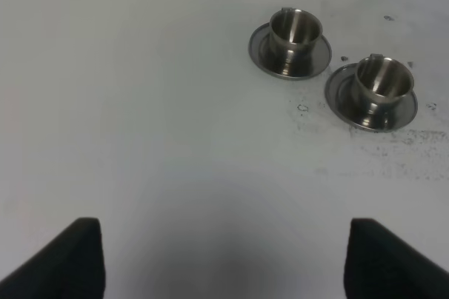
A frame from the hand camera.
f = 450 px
The depth at the cup at pixel (384,81) is 18.4 inches.
For the fingers to line up with the cup at pixel (384,81), the hand should shift 6.8 inches to the right.
